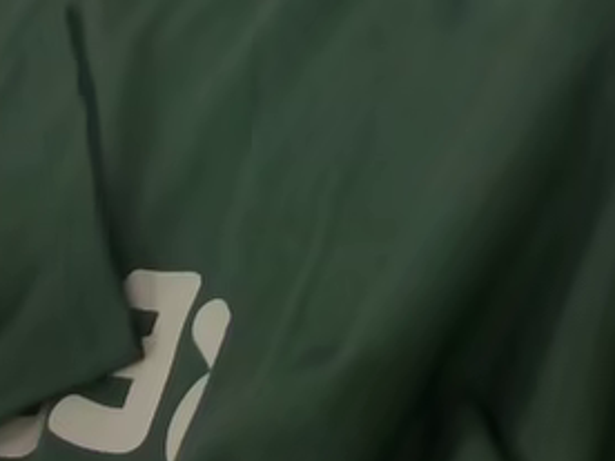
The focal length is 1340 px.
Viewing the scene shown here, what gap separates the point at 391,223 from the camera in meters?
0.311

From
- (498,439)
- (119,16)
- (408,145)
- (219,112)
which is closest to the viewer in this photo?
(498,439)

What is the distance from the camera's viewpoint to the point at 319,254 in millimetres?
324

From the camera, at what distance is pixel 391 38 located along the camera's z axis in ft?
1.142

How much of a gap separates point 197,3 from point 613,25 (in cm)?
16.7

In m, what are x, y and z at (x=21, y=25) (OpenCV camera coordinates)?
(-0.106, -0.076, 0.504)

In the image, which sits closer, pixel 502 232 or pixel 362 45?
pixel 502 232

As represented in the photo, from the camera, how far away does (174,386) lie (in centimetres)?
33.8

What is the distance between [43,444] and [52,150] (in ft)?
0.367

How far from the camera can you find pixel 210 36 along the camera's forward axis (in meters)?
0.410

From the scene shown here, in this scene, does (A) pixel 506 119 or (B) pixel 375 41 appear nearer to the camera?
(A) pixel 506 119

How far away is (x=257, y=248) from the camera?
342 millimetres

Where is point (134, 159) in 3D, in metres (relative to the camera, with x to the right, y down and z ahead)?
(-0.051, -0.021, 0.403)

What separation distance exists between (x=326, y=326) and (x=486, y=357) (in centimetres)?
5.2

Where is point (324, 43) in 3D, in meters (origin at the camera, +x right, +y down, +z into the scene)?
(0.004, -0.050, 0.367)

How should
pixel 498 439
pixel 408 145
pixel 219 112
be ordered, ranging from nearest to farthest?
pixel 498 439
pixel 408 145
pixel 219 112

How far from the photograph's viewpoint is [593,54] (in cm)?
29.1

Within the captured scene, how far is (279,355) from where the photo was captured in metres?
0.314

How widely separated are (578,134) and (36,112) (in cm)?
23.1

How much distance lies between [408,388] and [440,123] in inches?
2.99

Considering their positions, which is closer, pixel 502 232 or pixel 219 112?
pixel 502 232

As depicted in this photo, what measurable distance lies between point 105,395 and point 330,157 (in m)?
0.087

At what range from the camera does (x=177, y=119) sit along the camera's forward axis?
1.307 feet
